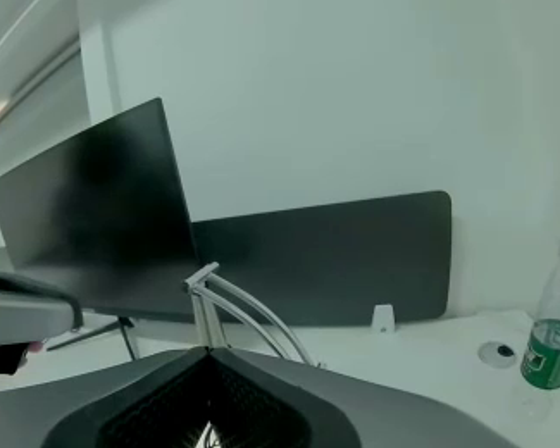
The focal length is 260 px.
Q: What distance is point 109,298 from the camera at? [cm] Digits only.
A: 43.3
Q: How far does point 45,202 lie from the point of view of this shot? [cm] Digits only.
A: 38.3
Q: Depth to point 43,97, please. [cm] Digits only.
A: 76.4
Q: From the camera's viewpoint, is point 73,142 closer in than point 352,38? Return a boolean.
A: true
Q: Please report the distance between the lens and point 267,233. [cm] Digits only.
A: 49.1
Q: Estimate the distance between the camera and point 238,171. [cm] Digits only.
A: 52.5
Q: In three-dimensional space, how far apart are point 109,298 and point 73,142? [cm] Digits only.
A: 31.2
